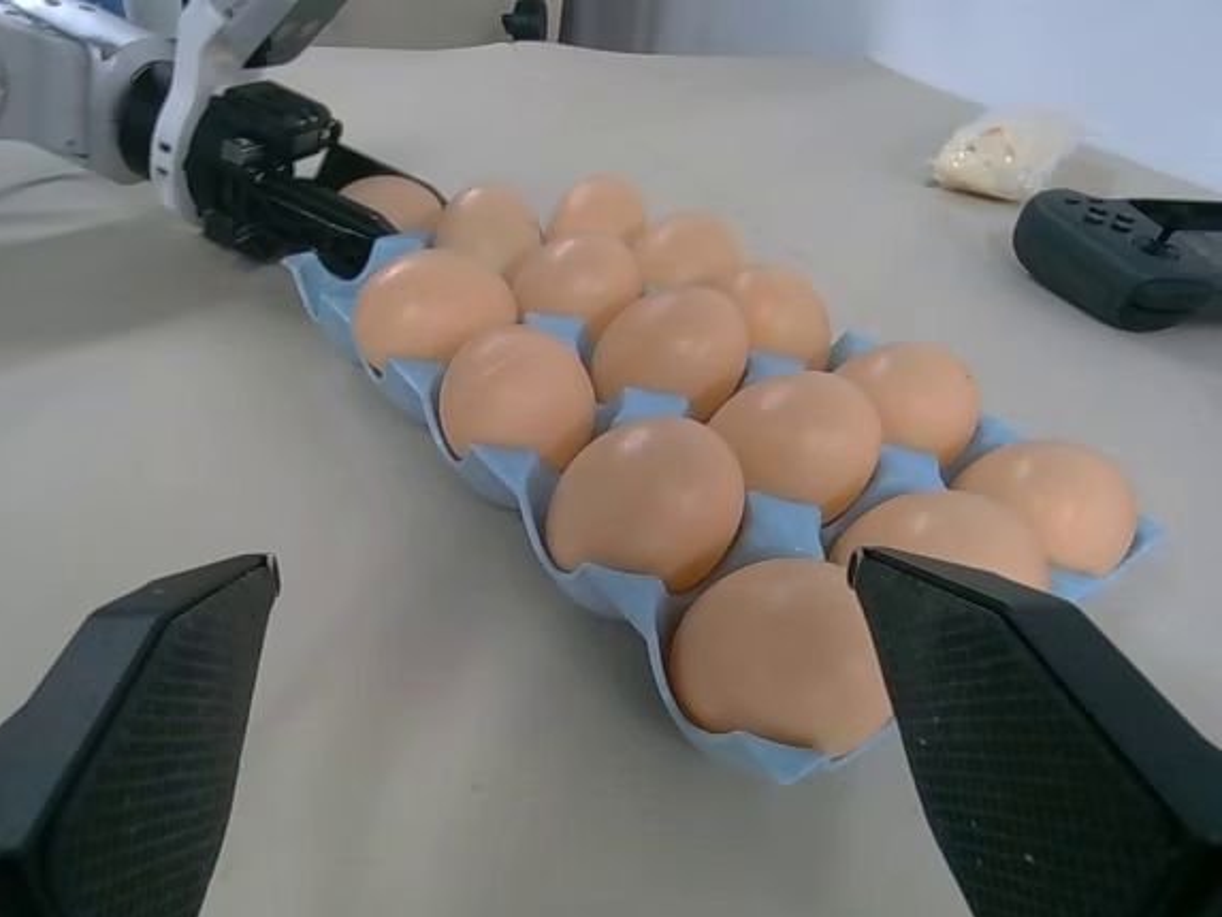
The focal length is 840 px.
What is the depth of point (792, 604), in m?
0.16
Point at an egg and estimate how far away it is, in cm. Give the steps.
Position in the image: (647, 502)
Edges: (560, 481), (740, 517)
Apparent size = sqrt((740 - 560)**2 + (517 - 481)**2) = 184 px
Actual size ~ 4.2 cm
Depth = focal length * actual size / apparent size = 840 * 4.2 / 184 = 19.2 cm
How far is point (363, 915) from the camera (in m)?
0.15
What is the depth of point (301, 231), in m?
0.31
